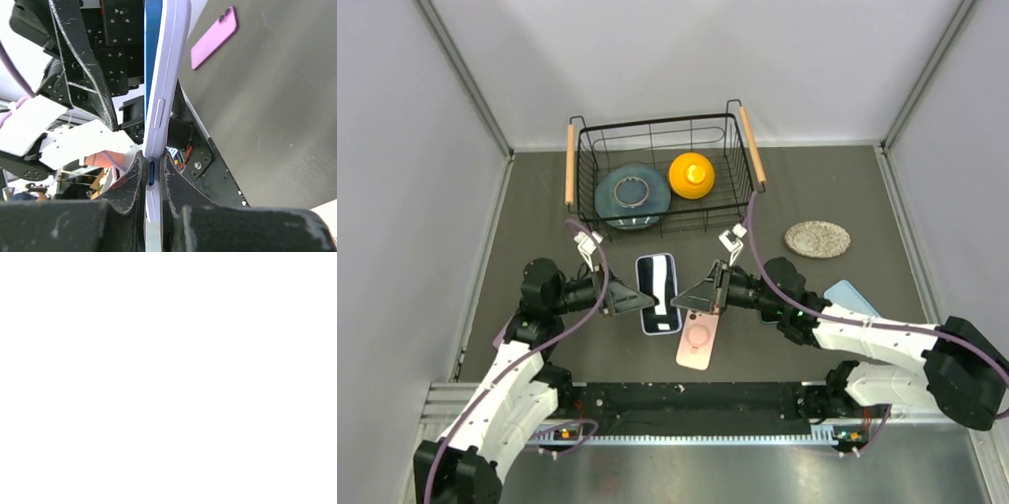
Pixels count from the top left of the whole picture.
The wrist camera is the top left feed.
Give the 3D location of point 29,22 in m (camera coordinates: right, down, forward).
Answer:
(-0.155, -0.116, 0.249)

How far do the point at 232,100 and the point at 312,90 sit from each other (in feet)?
0.456

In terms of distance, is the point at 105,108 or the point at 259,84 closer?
the point at 105,108

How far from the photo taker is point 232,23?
1.480 ft

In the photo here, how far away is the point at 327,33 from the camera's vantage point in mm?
289

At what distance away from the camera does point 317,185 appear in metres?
0.259

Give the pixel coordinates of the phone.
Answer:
(161, 69)

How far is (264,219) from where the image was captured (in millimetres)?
33

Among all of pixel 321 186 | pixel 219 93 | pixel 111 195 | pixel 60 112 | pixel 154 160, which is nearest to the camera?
pixel 111 195

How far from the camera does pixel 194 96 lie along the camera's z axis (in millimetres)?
532

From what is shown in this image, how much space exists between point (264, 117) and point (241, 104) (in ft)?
0.187

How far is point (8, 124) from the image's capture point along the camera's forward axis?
1.265 feet

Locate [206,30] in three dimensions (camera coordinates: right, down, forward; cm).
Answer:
(9.0, -22.9, 55.3)

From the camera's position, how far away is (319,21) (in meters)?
0.302

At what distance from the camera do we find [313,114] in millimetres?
280

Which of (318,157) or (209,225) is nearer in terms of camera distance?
(209,225)

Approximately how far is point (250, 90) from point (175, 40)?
0.310 meters

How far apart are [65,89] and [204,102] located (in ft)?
0.916
